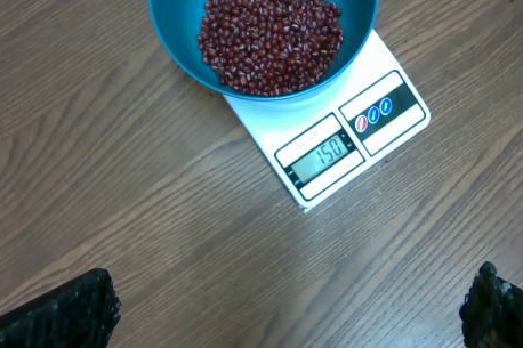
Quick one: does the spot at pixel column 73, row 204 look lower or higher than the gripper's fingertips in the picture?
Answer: higher
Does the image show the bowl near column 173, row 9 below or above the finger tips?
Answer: above
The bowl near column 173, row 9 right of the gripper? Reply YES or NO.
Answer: NO
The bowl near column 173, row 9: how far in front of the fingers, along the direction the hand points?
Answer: about 244 mm
